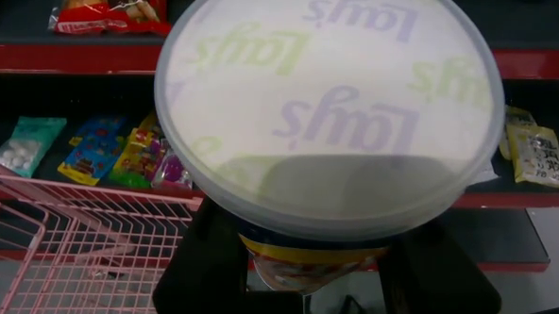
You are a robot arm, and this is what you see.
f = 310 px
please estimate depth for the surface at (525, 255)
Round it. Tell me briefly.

42 in or so.

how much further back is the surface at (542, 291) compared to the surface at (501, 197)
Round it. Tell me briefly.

15 in more distance.

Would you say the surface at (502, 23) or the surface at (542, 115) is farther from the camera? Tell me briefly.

The surface at (542, 115).

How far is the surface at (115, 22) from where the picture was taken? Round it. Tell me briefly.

It's 18 in away.

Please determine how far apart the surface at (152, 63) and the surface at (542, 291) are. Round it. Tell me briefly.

Roughly 59 in in a straight line.

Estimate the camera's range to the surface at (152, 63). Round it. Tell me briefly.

Maybe 17 in.

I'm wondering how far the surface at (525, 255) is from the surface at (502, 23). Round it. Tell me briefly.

The distance is about 39 in.

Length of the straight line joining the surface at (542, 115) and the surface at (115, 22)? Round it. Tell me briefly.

I'd say 43 in.

